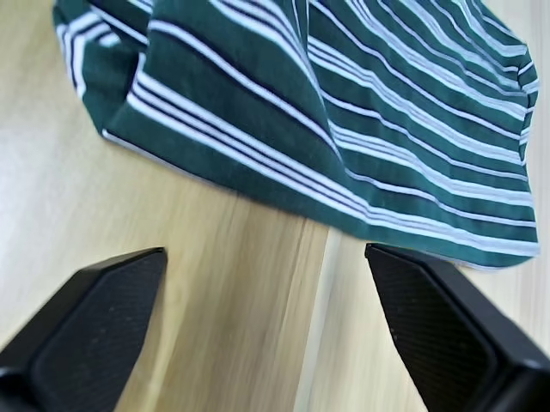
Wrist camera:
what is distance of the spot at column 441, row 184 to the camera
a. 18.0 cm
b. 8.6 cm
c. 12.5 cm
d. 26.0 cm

a. 18.0 cm

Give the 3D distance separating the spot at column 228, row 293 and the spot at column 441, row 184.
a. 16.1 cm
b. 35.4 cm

a. 16.1 cm

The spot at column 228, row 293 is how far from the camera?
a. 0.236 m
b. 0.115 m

b. 0.115 m

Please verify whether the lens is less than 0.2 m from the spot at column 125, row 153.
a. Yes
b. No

a. Yes

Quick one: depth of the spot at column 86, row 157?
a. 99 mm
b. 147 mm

a. 99 mm

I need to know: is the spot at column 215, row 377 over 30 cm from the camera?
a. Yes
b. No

b. No

